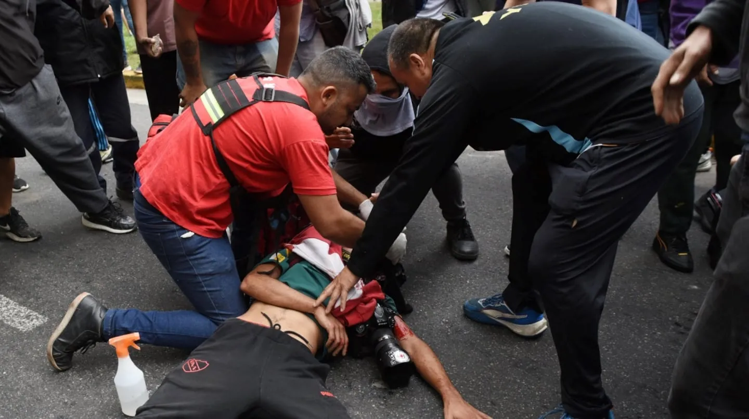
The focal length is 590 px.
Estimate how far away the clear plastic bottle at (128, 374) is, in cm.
206.1
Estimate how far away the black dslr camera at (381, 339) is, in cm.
230.7
